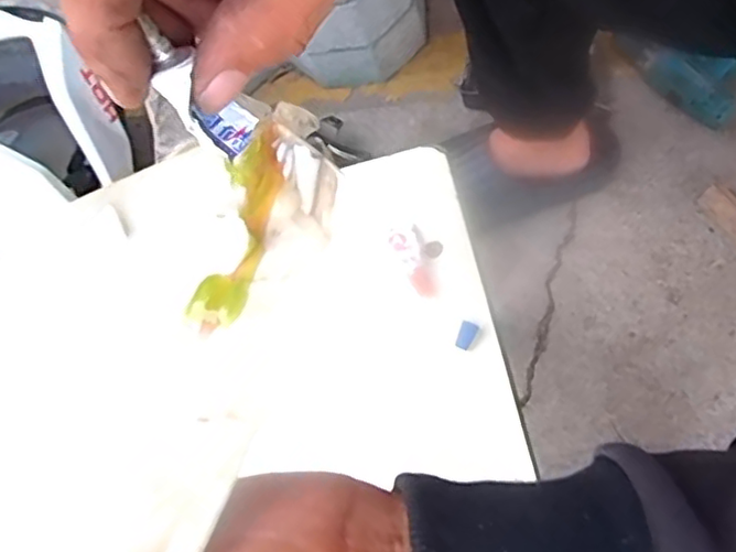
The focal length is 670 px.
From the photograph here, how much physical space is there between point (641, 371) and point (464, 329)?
15.37 inches

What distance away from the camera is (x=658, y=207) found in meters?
0.746

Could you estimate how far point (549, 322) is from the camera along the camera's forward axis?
73.6 centimetres

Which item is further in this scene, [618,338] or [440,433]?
[618,338]

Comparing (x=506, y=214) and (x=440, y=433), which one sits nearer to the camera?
(x=440, y=433)

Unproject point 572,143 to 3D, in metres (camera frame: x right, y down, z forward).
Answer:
(0.238, -0.153, 0.740)

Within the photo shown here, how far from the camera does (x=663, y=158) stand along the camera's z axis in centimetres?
76.3

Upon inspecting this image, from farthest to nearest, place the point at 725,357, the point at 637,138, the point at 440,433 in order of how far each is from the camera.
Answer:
the point at 637,138, the point at 725,357, the point at 440,433

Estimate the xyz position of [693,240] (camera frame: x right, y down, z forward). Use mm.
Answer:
(380, -40, 724)

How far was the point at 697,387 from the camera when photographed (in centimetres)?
67.4

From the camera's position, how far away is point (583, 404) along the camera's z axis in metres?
0.702

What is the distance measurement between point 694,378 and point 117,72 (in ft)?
2.191

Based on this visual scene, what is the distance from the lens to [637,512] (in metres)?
0.156

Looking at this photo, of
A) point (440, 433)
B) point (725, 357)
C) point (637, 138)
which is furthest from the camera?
point (637, 138)

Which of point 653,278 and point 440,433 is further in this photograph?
point 653,278

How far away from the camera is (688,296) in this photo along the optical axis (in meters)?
0.705

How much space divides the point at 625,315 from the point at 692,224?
0.464 ft

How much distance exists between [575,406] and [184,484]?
0.609 meters

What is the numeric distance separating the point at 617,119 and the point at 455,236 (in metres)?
0.468

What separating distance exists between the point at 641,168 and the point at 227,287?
69.0 cm

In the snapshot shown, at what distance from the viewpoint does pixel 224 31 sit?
187 mm

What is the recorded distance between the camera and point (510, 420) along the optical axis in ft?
1.263

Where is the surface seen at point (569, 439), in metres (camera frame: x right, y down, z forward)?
(0.217, 0.174, 0.698)
